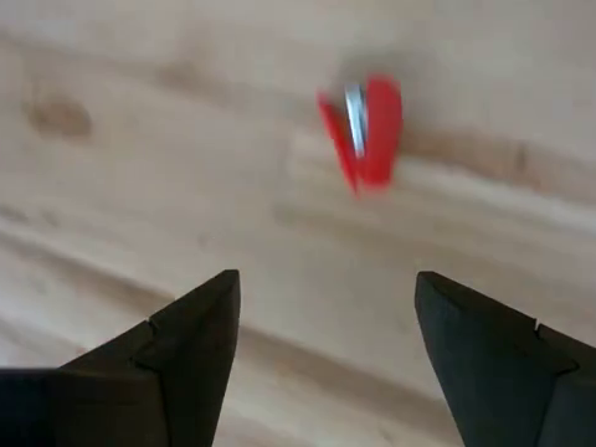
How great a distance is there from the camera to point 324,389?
17.4cm

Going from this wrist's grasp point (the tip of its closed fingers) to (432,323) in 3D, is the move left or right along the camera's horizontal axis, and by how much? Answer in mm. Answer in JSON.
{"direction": "right", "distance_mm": 22}

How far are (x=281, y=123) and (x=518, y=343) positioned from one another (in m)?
0.123

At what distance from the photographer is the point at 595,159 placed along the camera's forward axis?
0.141 meters

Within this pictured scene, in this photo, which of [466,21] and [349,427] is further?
[349,427]

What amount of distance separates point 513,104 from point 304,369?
13.4cm

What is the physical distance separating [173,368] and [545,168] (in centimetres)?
14.4

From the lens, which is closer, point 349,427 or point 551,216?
point 551,216

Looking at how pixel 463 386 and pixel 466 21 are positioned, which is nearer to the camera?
pixel 463 386

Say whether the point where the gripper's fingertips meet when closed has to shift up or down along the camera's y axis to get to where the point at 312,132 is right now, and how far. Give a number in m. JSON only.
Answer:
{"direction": "up", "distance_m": 0.057}

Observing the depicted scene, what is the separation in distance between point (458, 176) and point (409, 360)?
77mm

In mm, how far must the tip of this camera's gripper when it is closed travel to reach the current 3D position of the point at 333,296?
60

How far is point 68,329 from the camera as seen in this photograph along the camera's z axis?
0.202 meters

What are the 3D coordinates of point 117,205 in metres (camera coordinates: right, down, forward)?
(-0.084, -0.008, 0.187)

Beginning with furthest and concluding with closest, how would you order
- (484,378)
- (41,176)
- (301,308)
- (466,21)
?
(41,176), (301,308), (466,21), (484,378)

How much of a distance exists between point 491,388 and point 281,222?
0.360ft

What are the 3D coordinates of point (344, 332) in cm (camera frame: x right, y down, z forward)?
(2.0, 4.6, 17.0)

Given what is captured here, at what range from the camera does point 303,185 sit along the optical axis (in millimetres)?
166

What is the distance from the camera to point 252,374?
7.15 inches

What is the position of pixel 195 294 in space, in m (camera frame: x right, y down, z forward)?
(-0.023, 0.016, 0.088)

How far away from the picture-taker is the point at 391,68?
0.153 metres

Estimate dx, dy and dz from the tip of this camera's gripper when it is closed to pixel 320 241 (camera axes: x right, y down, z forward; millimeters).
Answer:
(0, -13, 58)

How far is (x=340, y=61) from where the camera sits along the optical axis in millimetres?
157

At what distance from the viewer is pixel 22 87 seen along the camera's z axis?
19.1 centimetres

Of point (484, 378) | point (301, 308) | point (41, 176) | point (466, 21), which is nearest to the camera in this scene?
point (484, 378)

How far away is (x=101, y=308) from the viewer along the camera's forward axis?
19.6cm

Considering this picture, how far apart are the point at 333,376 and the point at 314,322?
0.083 feet
